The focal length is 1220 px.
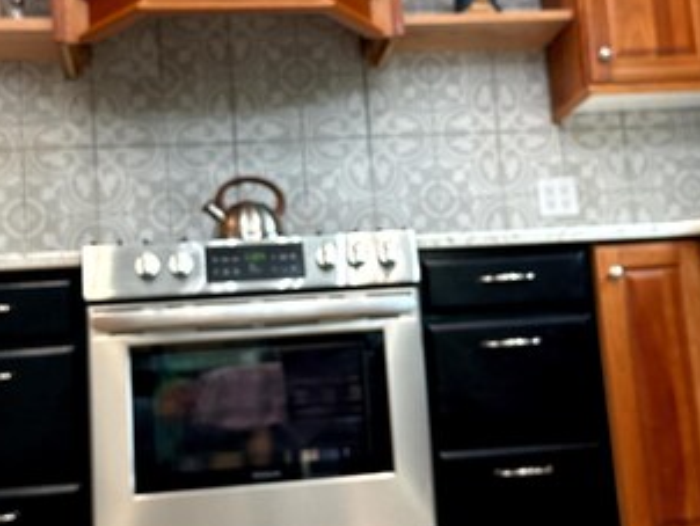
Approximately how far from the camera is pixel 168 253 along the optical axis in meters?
2.76

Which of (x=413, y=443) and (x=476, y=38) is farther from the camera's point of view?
(x=476, y=38)

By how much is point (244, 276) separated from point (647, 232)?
983 mm

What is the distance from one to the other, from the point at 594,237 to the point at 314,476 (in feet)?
2.87

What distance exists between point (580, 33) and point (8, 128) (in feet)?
5.16

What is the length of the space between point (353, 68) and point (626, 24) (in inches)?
30.2

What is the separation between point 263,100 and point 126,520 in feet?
4.21

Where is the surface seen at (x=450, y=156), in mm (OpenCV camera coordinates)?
(288, -305, 3479)

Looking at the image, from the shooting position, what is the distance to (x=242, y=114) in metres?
3.41

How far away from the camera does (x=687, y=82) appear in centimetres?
324

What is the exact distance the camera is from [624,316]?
2927mm

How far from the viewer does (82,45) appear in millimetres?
3092

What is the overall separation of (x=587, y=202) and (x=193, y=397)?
136 cm

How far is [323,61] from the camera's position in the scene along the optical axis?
136 inches

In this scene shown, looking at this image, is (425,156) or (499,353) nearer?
(499,353)

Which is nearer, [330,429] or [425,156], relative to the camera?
[330,429]

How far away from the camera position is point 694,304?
2962 millimetres

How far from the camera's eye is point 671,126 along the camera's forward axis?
3543 mm

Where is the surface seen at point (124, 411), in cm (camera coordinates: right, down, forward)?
(-50, 33, 270)

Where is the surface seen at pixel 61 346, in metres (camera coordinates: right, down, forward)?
(-0.64, 0.19, 2.73)

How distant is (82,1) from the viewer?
3.03m
